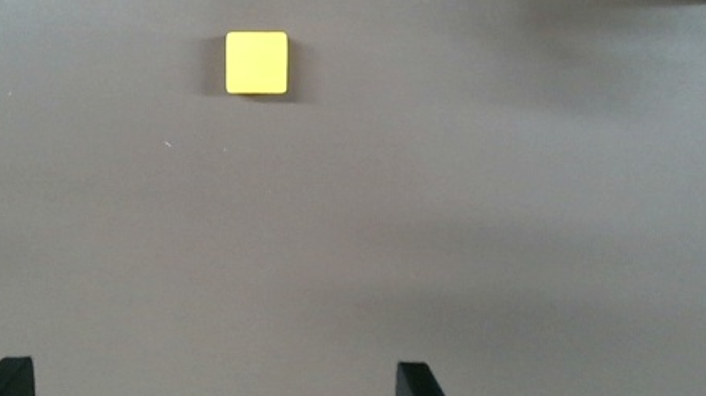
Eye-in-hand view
Looking at this frame, how far are the fingertips from the yellow block at <255, 54>? I need it in centimeters. Answer: 37.4
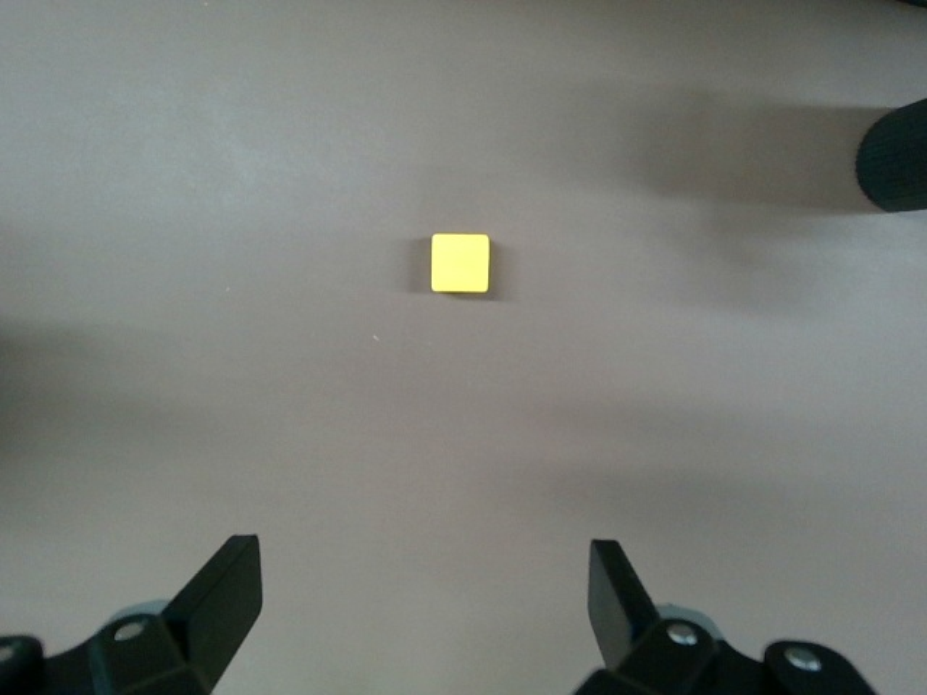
Looking at this frame, how far are the fingertips from the yellow block at <458, 254>? I need it in centimeters. Answer: 35.7
